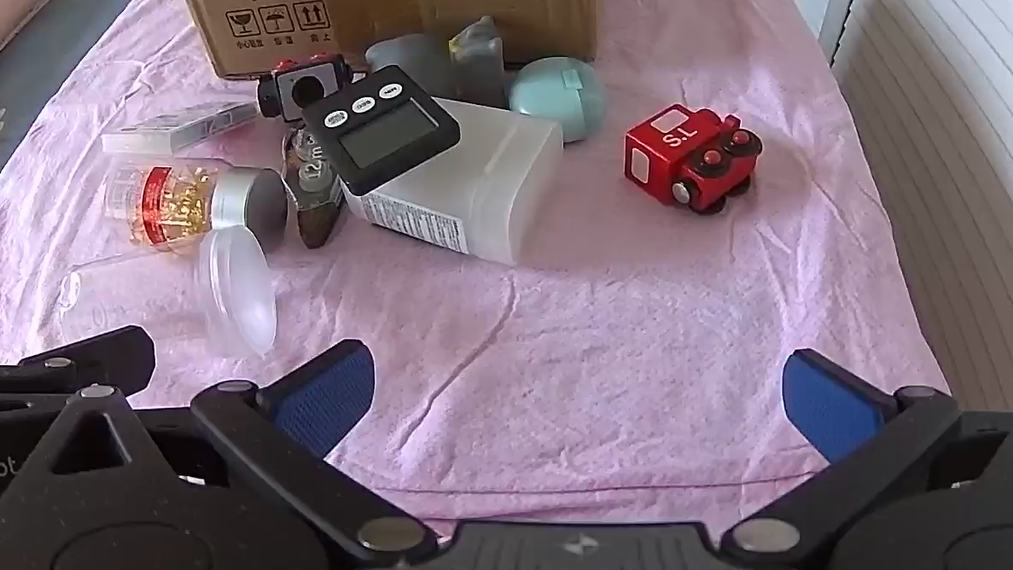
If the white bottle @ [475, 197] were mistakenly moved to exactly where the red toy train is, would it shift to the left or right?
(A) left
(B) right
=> (B) right
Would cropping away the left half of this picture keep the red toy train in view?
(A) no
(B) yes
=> (B) yes
